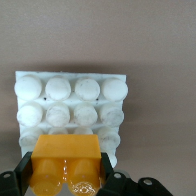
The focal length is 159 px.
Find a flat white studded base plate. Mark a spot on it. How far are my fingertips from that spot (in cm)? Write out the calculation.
Where the fingertips would meet: at (66, 159), depth ≈ 16.4 cm
Flat white studded base plate: at (72, 110), depth ≈ 19.7 cm
Ahead = object depth − fingertip depth = 19.7 − 16.4 = 3.3 cm
Right of the fingertips ≈ 0.4 cm
Down from the fingertips ≈ -4.8 cm
Straight-line distance = √(ahead² + right² + down²) = √(3.3² + 0.4² + (-4.8)²) = 5.8 cm
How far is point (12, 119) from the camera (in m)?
0.20
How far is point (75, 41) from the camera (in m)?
0.18
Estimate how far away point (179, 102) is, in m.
0.22
